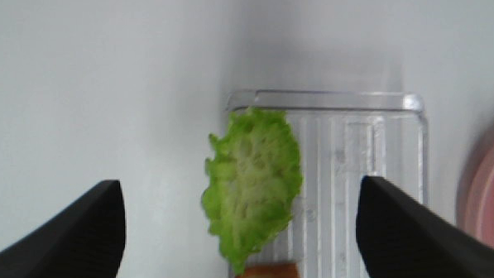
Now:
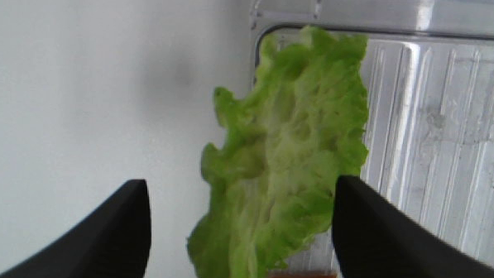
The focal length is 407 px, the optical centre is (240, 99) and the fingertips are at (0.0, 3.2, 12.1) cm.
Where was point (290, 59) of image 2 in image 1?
[244, 121]
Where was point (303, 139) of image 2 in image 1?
[261, 168]
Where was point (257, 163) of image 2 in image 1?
[233, 174]
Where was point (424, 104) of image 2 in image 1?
[333, 150]
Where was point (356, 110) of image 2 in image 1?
[292, 154]
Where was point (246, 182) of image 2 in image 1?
[228, 183]
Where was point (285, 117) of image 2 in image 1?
[247, 153]
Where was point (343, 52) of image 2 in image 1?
[274, 119]
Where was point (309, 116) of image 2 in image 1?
[262, 155]
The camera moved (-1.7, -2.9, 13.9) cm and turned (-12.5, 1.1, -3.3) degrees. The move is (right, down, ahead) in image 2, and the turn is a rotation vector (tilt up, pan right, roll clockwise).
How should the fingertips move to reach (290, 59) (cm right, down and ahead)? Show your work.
Match in image 1: (244, 121)
Lens distortion: small
Without the rotation = (244, 121) rotated by (12.5, -1.1, 3.3) degrees = (237, 32)
Parallax in x = 237 - 290 = -53 px
Pixels from centre = 237 - 240 = -3 px
Depth = (focal length × move right - pixels from centre × move ahead) / parallax = (407 × (-1.7) - (-3) × 13.9) / (-53) = (-691.9 - (-41.7)) / (-53) = -650.2 / (-53) = 12.3 cm
Right of the camera = (x - centre x) × depth / focal length = (290 - 240) × 12.3 / 407 = 1.5 cm
Down from the camera = (y - centre y) × depth / focal length = (59 - 99) × 12.3 / 407 = -1.2 cm
Offset = (right, down, depth) - fingertips = (1.5, -1.2, 12.3) - (0.0, 3.2, 12.1) = (1.5, -4.4, 0.2) cm
If I closed now, would that point be between the fingertips? no
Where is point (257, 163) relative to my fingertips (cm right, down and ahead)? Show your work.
Match in image 1: (233, 174)
Lens distortion: small
Without the rotation = (233, 174) rotated by (12.5, -1.1, 3.3) degrees = (224, 84)
Parallax in y = 84 - 163 = -79 px
Pixels from centre = 84 - 99 = -15 px
Depth = (focal length × move down - pixels from centre × move ahead) / parallax = (407 × (-2.9) - (-15) × 13.9) / (-79) = (-1180.3 - (-208.5)) / (-79) = -971.8 / (-79) = 12.3 cm
Right of the camera = (x - centre x) × depth / focal length = (257 - 240) × 12.3 / 407 = 0.5 cm
Down from the camera = (y - centre y) × depth / focal length = (163 - 99) × 12.3 / 407 = 1.9 cm
Offset = (right, down, depth) - fingertips = (0.5, 1.9, 12.3) - (0.0, 3.2, 12.1) = (0.5, -1.3, 0.2) cm
If I closed now, would that point be between the fingertips? maybe
